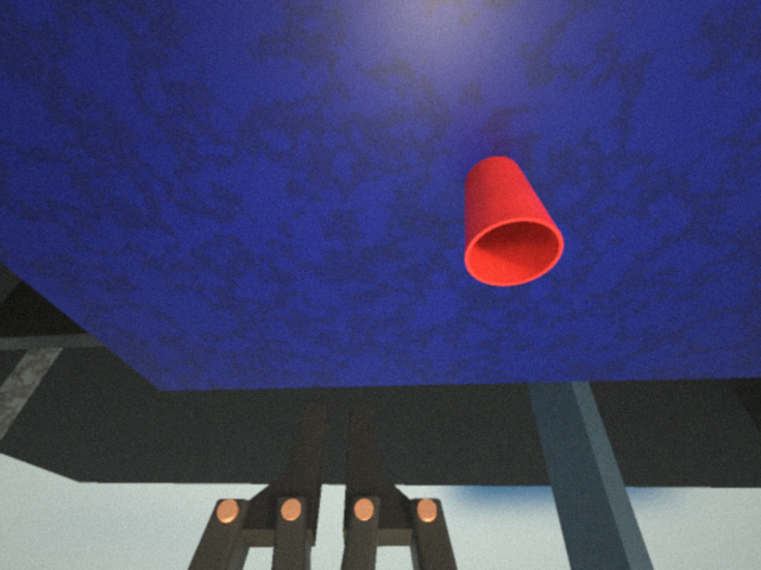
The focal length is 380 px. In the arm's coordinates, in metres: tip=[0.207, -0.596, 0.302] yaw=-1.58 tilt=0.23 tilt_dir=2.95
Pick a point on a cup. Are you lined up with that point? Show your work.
Cup: pixel (510, 242)
Going straight down, the gripper lands at: (376, 70)
Gap right in the image: about 0.132 m
Gap up in the image: about -0.126 m
Image right, in the arm's axes = (cos(yaw), sin(yaw)) = (cos(-1.58), sin(-1.58)) = (-0.009, -1.000)
Image up, in the arm's axes = (-sin(yaw), cos(yaw)) = (1.000, -0.009)
Move = gap right * image right + gap up * image up = 0.132 * (-0.009, -1.000) + (-0.126) * (1.000, -0.009) = (-0.127, -0.131) m
Goal = tip + move = (0.207, -0.596) + (-0.127, -0.131) = (0.080, -0.727) m
Distance to move = sqrt((-0.127)^2 + (-0.131)^2) = 0.182 m
Lined up (within 0.02 m)? 0.182 >= 0.02, so no
